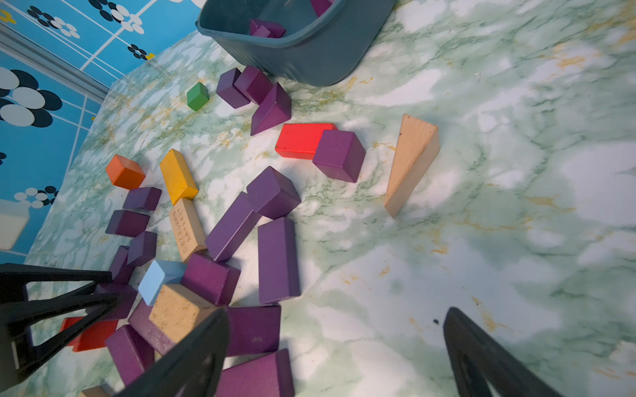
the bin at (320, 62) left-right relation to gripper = left
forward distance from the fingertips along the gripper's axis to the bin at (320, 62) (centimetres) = 16.9
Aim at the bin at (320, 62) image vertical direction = up
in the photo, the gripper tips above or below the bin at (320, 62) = below
